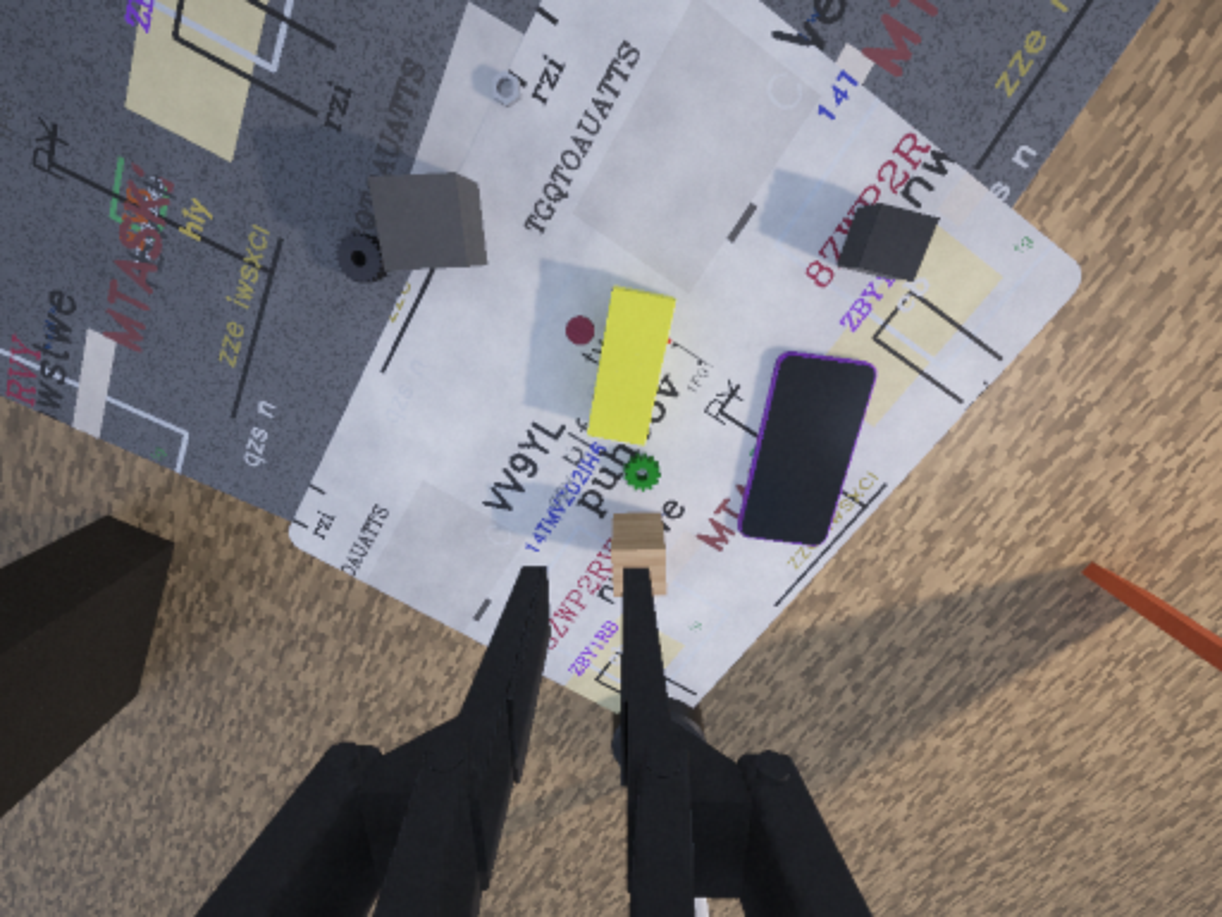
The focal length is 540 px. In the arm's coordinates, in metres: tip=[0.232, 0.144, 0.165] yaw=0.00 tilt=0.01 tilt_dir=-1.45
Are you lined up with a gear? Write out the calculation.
Gear: at (647, 476)
Where the gripper would land: (613, 376)
Error right in the image ≈ 0.027 m
Error up in the image ≈ -0.083 m
Image right, in the arm's axes = (cos(yaw), sin(yaw)) = (cos(0.00), sin(0.00)) = (1.000, 0.000)
Image up, in the arm's axes = (-sin(yaw), cos(yaw)) = (0.000, 1.000)
Move = error right · image right + error up · image up = 0.027 · (1.000, 0.000) + (-0.083) · (0.000, 1.000) = (0.027, -0.083) m
Goal = tip + move = (0.232, 0.144) + (0.027, -0.083) = (0.259, 0.061) m
Distance to move = √(0.027² + (-0.083)²) = 0.087 m
Lined up (within 0.02 m)? 0.087 ≥ 0.02, so no
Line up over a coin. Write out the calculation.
Coin: at (581, 330)
Where the gripper would land: (613, 376)
Error right in the image ≈ -0.024 m
Error up in the image ≈ 0.028 m
Image right, in the arm's axes = (cos(yaw), sin(yaw)) = (cos(0.00), sin(0.00)) = (1.000, 0.000)
Image up, in the arm's axes = (-sin(yaw), cos(yaw)) = (0.000, 1.000)
Move = error right · image right + error up · image up = -0.024 · (1.000, 0.000) + 0.028 · (0.000, 1.000) = (-0.024, 0.028) m
Goal = tip + move = (0.232, 0.144) + (-0.024, 0.028) = (0.208, 0.172) m
Distance to move = √((-0.024)² + 0.028²) = 0.037 m
Already lined up (within 0.02 m)? 0.037 ≥ 0.02, so no
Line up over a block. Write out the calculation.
Block: at (631, 364)
Where the gripper would land: (613, 376)
Error right in the image ≈ 0.013 m
Error up in the image ≈ 0.009 m
Image right, in the arm's axes = (cos(yaw), sin(yaw)) = (cos(0.00), sin(0.00)) = (1.000, 0.000)
Image up, in the arm's axes = (-sin(yaw), cos(yaw)) = (0.000, 1.000)
Move = error right · image right + error up · image up = 0.013 · (1.000, 0.000) + 0.009 · (0.000, 1.000) = (0.013, 0.009) m
Goal = tip + move = (0.232, 0.144) + (0.013, 0.009) = (0.245, 0.153) m
Distance to move = √(0.013² + 0.009²) = 0.016 m
Already lined up (within 0.02 m)? 0.016 < 0.02, so yes
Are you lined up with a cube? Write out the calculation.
Cube: at (428, 220)
Where the gripper would land: (613, 376)
Error right in the image ≈ -0.109 m
Error up in the image ≈ 0.099 m
Image right, in the arm's axes = (cos(yaw), sin(yaw)) = (cos(0.00), sin(0.00)) = (1.000, 0.000)
Image up, in the arm's axes = (-sin(yaw), cos(yaw)) = (0.000, 1.000)
Move = error right · image right + error up · image up = -0.109 · (1.000, 0.000) + 0.099 · (0.000, 1.000) = (-0.109, 0.099) m
Goal = tip + move = (0.232, 0.144) + (-0.109, 0.099) = (0.123, 0.243) m
Distance to move = √((-0.109)² + 0.099²) = 0.147 m
Lined up (within 0.02 m)? 0.147 ≥ 0.02, so no
